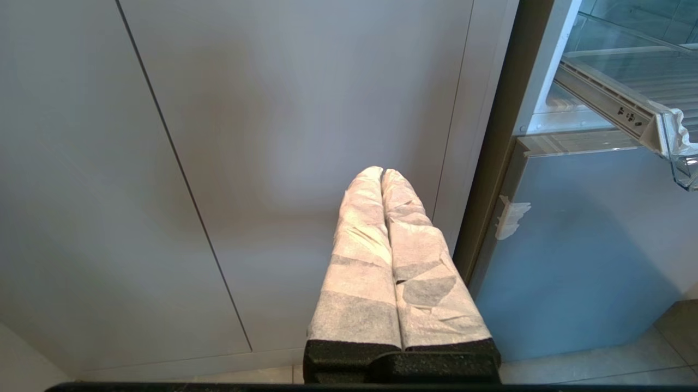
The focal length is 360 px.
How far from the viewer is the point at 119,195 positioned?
1.925 feet

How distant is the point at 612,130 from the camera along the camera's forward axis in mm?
610

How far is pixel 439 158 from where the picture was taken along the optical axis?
2.110 ft

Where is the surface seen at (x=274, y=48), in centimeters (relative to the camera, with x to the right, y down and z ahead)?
(-10.0, -20.5, 47.3)

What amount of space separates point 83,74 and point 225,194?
0.844 ft

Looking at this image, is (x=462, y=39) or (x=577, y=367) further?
(x=577, y=367)

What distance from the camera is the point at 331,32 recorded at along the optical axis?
1.549 feet

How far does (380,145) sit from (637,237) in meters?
0.582

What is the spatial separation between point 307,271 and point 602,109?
2.016 feet

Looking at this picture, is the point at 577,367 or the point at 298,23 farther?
the point at 577,367

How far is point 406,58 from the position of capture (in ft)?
1.678

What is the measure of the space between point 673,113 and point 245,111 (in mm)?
551

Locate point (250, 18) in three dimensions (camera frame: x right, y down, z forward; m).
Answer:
(-0.124, -0.231, 0.444)

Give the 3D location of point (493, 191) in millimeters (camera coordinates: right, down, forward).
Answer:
(271, -19, 671)

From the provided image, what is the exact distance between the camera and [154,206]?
614 mm

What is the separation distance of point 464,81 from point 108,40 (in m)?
0.490

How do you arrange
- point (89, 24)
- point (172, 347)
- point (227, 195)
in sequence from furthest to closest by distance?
point (172, 347) → point (227, 195) → point (89, 24)

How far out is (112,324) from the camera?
2.692ft

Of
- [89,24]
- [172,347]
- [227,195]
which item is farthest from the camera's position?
[172,347]

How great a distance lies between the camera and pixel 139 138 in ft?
1.722

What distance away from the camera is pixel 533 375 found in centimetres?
107.8

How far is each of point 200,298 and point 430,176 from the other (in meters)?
0.577
